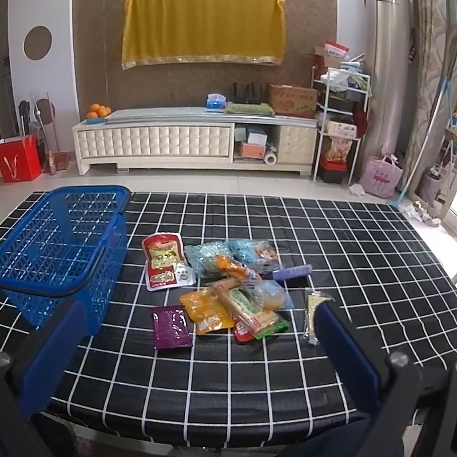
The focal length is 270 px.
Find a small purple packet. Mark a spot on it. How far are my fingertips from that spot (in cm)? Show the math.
Where the fingertips would meet: at (202, 296), depth ~ 12.9 cm
Small purple packet: at (172, 332), depth ~ 38.2 cm
Ahead = object depth - fingertip depth = 38.2 - 12.9 = 25.3 cm
Right of the fingertips ~ -4.2 cm
Down from the fingertips ~ 12.8 cm
Straight-line distance = sqrt(ahead**2 + right**2 + down**2) = sqrt(25.3**2 + (-4.2)**2 + 12.8**2) = 28.7 cm
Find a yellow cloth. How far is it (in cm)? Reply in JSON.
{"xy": [180, 23], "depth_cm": 157.0}
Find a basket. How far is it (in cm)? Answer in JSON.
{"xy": [69, 248], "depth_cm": 53.9}
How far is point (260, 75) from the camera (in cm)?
181.6
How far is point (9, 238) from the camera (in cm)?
35.3
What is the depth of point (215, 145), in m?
1.82
